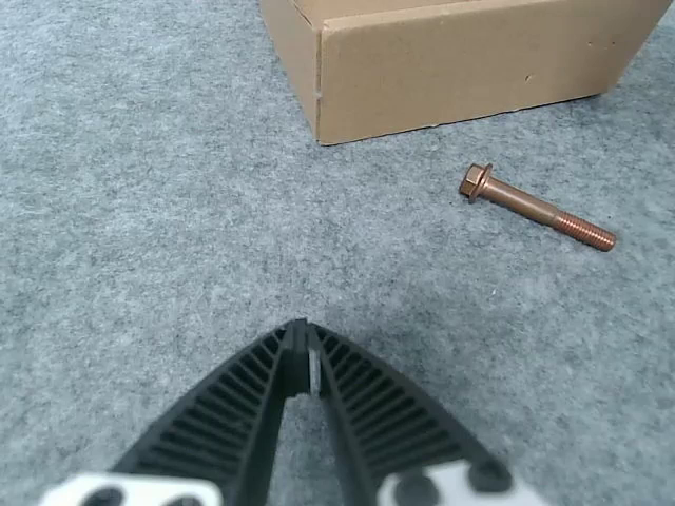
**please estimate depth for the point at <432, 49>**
8.8 inches

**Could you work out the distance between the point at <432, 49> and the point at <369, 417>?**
7.3 inches

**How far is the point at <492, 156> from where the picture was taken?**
10.1 inches

